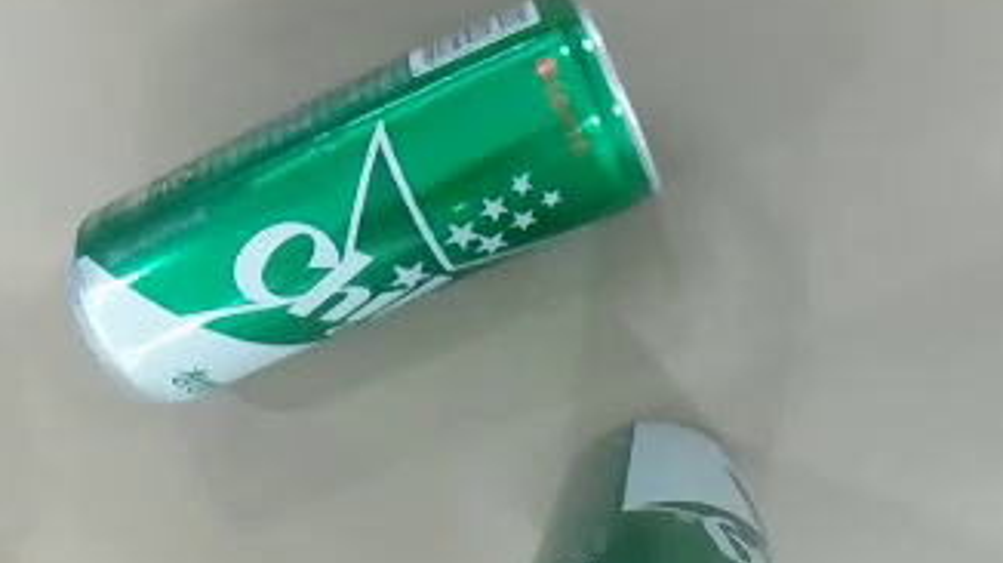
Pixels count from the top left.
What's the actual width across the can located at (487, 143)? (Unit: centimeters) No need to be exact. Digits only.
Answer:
5
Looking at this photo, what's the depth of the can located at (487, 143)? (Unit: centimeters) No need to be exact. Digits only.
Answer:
23
